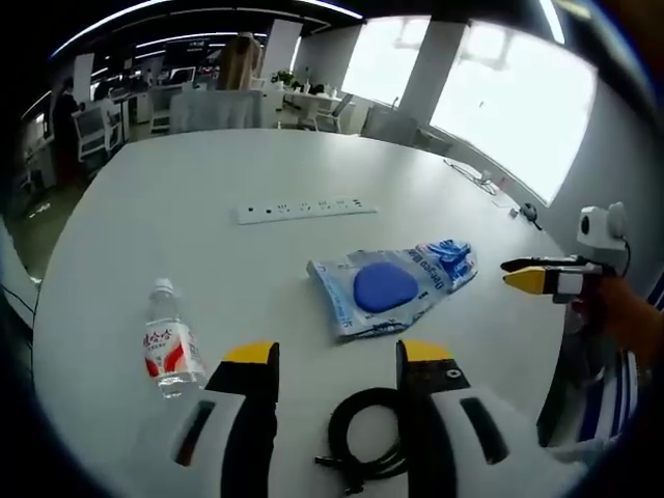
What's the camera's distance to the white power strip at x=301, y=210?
40.5 centimetres
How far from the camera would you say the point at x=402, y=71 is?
240.0 centimetres
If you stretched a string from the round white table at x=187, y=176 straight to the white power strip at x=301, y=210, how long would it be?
29.4 centimetres
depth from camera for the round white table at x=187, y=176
39.7 centimetres
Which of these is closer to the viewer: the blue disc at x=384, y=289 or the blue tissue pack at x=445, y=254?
the blue disc
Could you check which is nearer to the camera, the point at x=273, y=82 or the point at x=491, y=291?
the point at x=491, y=291
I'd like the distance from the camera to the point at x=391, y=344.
24.8 centimetres
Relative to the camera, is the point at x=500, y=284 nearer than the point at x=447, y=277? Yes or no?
no
